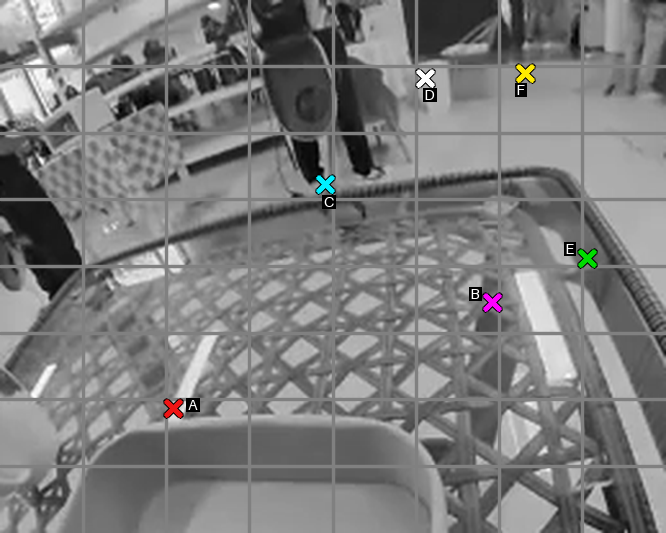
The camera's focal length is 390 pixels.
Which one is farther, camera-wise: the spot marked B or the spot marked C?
The farther one is the spot marked C.
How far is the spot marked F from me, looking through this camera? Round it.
Depth: 3.40m.
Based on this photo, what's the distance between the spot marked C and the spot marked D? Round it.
It comes to 1.82m.
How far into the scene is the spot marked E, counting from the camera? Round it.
Maybe 0.25m.
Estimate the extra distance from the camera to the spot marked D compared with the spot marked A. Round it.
Just about 3.21m.
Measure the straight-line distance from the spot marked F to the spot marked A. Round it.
The distance is about 4.14m.
